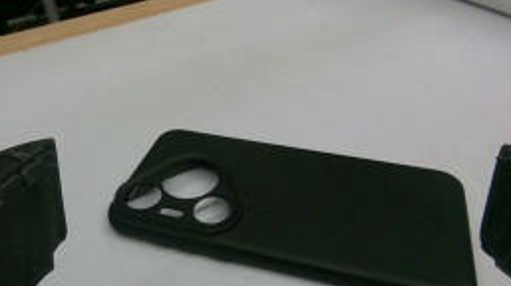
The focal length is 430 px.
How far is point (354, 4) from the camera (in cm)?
42.2
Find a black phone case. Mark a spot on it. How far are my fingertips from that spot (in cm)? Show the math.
Where the fingertips would meet: at (269, 172), depth ≈ 11.4 cm
Black phone case: at (344, 221), depth ≈ 19.7 cm
Ahead = object depth - fingertip depth = 19.7 - 11.4 = 8.3 cm
Right of the fingertips ≈ 4.1 cm
Down from the fingertips ≈ 2.8 cm
Straight-line distance = √(ahead² + right² + down²) = √(8.3² + 4.1² + 2.8²) = 9.7 cm
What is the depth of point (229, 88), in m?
0.309
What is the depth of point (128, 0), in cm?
211.2
